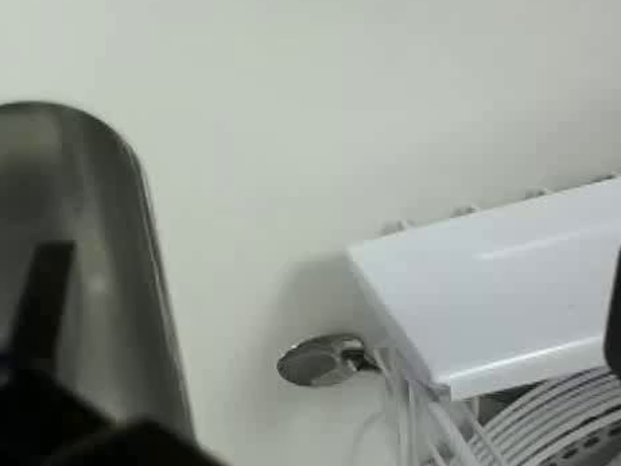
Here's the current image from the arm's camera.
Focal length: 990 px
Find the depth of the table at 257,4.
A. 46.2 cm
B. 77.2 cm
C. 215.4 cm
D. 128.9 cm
A. 46.2 cm

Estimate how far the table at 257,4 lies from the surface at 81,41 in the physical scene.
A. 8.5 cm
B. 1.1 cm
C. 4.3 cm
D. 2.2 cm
A. 8.5 cm

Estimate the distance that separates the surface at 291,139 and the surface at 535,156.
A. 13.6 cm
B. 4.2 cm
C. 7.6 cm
A. 13.6 cm

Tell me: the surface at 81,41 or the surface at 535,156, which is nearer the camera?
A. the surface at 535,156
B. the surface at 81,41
B. the surface at 81,41

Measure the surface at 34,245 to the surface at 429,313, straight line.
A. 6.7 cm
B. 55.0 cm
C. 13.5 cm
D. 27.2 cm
D. 27.2 cm

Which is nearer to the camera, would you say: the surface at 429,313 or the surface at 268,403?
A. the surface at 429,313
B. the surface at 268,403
A. the surface at 429,313

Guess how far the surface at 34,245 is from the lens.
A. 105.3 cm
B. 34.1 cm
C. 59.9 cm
C. 59.9 cm

